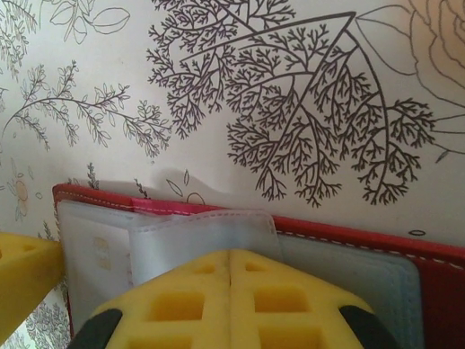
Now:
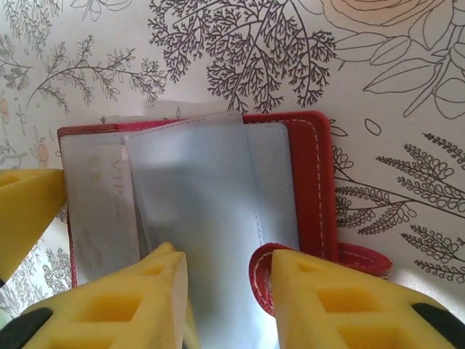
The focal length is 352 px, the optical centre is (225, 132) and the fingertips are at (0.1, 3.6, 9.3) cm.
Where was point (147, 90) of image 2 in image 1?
[146, 141]
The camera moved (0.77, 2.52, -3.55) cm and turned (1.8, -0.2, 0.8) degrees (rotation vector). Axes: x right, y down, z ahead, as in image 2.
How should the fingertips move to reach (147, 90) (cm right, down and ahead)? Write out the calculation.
In image 1: (146, 141)
Lens distortion: small
Without the rotation = (146, 141) rotated by (-1.8, 0.2, -0.8) degrees = (147, 153)
Disparity in y = 153 - 90 = 63 px
Pixels from centre = 153 - 132 = 21 px
Depth = (focal length * move down - pixels from centre * move ahead) / disparity = (352 * 2.52 - 21 * (-3.55)) / 63 = (887.04 - (-74.55)) / 63 = 961.59 / 63 = 15.3 cm
Right of the camera = (x - centre x) * depth / focal length = (147 - 225) * 15.3 / 352 = -3.4 cm
Down from the camera = (y - centre y) * depth / focal length = (90 - 132) * 15.3 / 352 = -1.8 cm
Offset = (right, down, depth) - fingertips = (-3.4, -1.8, 15.3) - (0.1, 3.6, 9.3) = (-3.5, -5.4, 6.0) cm
Between the fingers? no
